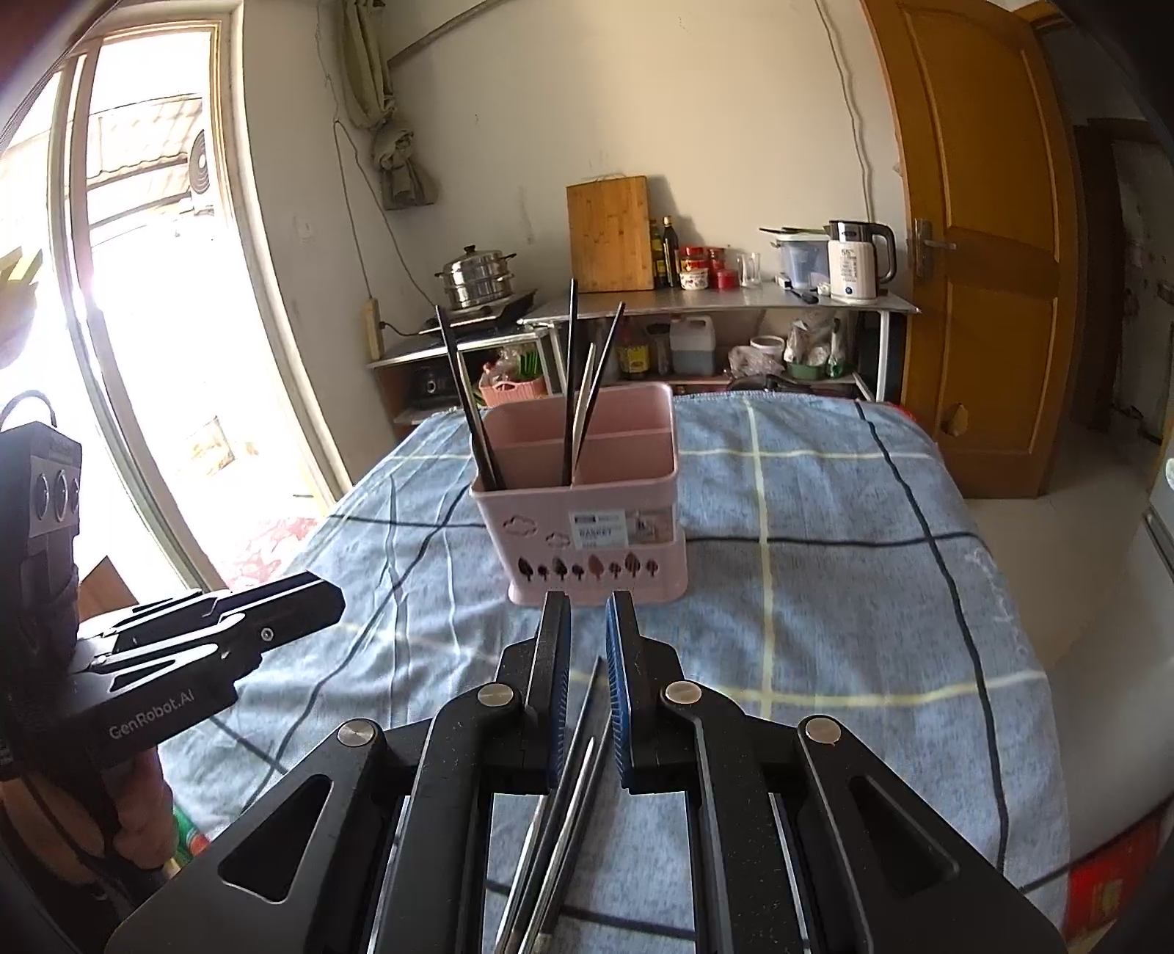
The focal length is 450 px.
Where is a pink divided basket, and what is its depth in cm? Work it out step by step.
Position in the image: (601, 534)
Edge pixels: (479, 507), (675, 490)
Apparent size = √((675 - 479)² + (507 - 490)²) = 197 px
Real size ≈ 13.8 cm
Distance = focal length · real size / apparent size = 450 · 13.8 / 197 = 31.5 cm
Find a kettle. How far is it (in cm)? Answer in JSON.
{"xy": [858, 279], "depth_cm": 96.1}
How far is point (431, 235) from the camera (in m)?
1.643
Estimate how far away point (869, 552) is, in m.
0.330
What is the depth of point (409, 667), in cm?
32.1
